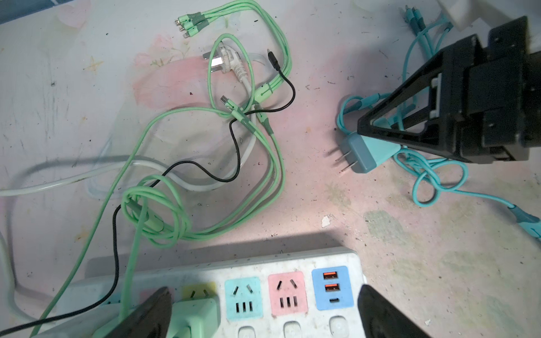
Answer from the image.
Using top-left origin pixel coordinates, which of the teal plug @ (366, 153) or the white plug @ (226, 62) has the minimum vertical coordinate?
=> the white plug
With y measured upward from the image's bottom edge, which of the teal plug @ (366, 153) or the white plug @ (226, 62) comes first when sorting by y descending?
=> the white plug
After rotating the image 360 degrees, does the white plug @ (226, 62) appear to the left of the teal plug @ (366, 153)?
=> yes
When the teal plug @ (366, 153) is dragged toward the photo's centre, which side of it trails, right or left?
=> right
